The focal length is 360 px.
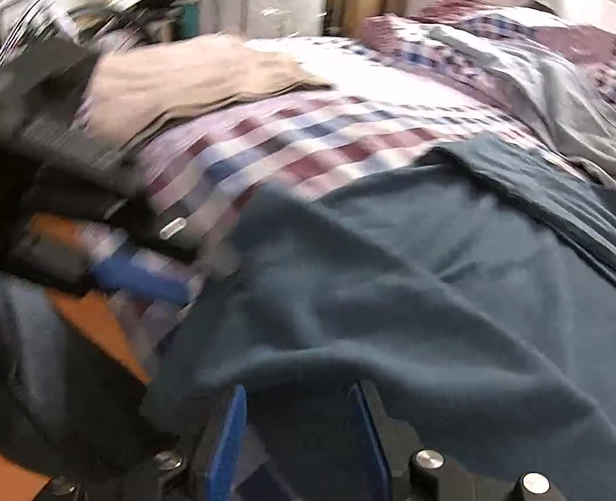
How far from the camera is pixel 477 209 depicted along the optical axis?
22.9 cm

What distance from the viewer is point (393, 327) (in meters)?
0.161

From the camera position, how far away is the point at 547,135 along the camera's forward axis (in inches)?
19.74

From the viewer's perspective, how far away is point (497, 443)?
117mm

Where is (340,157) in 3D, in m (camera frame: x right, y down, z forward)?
(0.025, -0.073, 0.278)

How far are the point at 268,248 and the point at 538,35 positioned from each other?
0.990 meters

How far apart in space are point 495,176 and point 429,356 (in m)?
0.178

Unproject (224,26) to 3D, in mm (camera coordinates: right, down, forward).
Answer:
(-299, -848, 1156)

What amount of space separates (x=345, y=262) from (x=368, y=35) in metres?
0.920

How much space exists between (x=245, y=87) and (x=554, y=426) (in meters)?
0.390

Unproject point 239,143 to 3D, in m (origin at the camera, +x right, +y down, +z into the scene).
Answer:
(-0.058, -0.093, 0.301)

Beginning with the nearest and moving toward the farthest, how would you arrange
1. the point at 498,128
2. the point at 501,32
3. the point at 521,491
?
the point at 521,491 < the point at 498,128 < the point at 501,32

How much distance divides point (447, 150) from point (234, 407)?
0.821 feet

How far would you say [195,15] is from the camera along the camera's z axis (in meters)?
1.275

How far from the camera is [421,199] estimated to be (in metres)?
0.235

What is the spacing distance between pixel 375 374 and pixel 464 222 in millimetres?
126

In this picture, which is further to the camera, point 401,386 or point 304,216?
point 304,216

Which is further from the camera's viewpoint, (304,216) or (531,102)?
(531,102)

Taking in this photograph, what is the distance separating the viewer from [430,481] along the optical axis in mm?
65

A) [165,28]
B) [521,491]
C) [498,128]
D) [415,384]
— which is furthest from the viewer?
[165,28]

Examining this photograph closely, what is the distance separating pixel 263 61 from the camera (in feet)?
1.361

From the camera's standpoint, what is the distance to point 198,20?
4.149 ft
